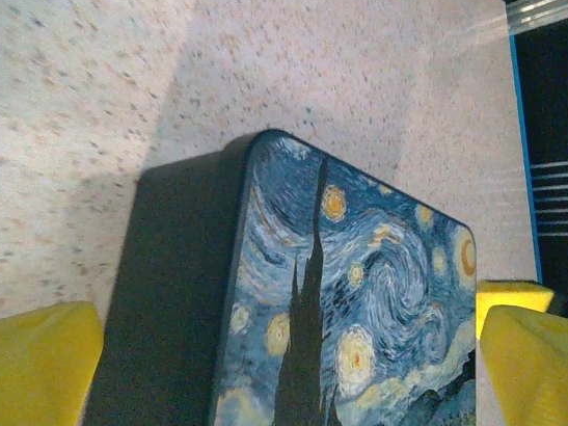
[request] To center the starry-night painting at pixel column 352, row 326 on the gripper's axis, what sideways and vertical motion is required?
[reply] 2.2 cm to the right, 3.7 cm down
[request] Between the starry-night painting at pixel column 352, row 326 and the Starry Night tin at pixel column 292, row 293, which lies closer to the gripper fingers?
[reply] Starry Night tin
